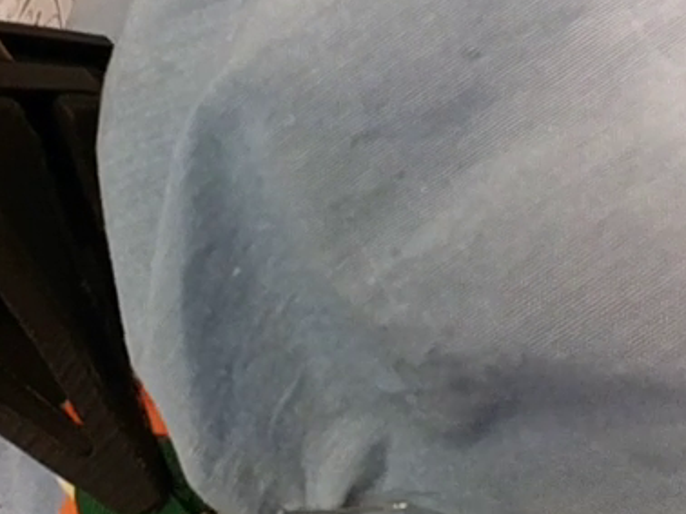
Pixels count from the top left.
Pixel column 512, row 395 is how far from the camera?
[A] 23.1 centimeters
[B] 13.4 centimeters
[C] 39.6 centimeters
[D] 7.8 centimeters
D
What depth would a depth sensor at the camera report for pixel column 581, row 351?
[A] 6.9 centimeters
[B] 12.6 centimeters
A
Range to pixel column 196, row 149?
[A] 17.8 centimeters
[B] 3.8 centimeters
[C] 38.4 centimeters
[D] 8.3 centimeters
D
What's the straight distance from pixel column 207, row 278 over to pixel column 196, row 149?
1.9 centimeters
What's the z-distance of pixel column 521, row 237 from the camera?
[A] 7.1 centimeters
[B] 3.6 centimeters
[C] 1.8 centimeters
[D] 0.9 centimeters
A
